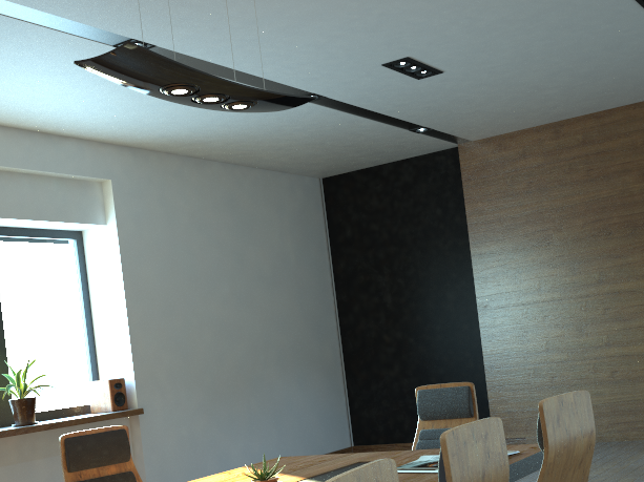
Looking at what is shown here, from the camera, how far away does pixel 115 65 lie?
3715 millimetres

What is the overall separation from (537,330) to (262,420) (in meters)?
3.40

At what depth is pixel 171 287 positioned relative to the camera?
1001 centimetres

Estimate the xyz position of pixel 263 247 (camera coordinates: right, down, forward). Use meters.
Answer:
(-0.71, 0.08, 11.42)

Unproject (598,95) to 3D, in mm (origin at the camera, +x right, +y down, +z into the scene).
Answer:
(2873, -1517, 9680)

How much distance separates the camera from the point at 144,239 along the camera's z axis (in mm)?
9810

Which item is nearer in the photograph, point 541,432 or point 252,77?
point 541,432

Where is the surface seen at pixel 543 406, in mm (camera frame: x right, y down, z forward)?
(806, 601, 3299)

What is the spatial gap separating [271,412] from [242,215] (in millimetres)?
2352

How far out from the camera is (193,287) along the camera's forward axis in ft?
33.8

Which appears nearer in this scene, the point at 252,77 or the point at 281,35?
the point at 281,35

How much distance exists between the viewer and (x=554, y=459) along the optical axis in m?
3.31

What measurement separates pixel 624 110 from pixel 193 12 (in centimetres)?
570

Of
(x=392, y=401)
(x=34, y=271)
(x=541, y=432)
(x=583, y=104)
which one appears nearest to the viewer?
(x=541, y=432)

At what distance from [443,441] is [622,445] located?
7859 millimetres

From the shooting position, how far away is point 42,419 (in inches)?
353

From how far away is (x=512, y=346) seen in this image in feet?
35.8

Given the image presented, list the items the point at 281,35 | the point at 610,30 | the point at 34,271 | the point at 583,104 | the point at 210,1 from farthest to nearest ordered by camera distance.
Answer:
the point at 583,104 > the point at 34,271 > the point at 610,30 > the point at 281,35 > the point at 210,1

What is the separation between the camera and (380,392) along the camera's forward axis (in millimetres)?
12034

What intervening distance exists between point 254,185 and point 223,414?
2857 millimetres

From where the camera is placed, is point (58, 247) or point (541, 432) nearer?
point (541, 432)

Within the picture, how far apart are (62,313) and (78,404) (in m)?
0.92

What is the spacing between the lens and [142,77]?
3.82 meters
